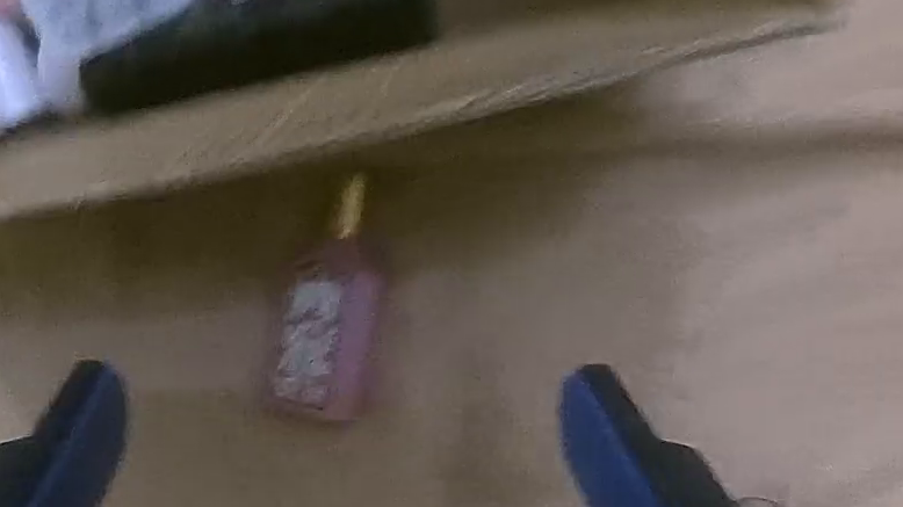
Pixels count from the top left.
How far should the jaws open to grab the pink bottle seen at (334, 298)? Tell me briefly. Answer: Somewhere near 0.9 inches.
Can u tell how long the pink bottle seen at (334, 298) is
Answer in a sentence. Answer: It's about 2.4 inches long.
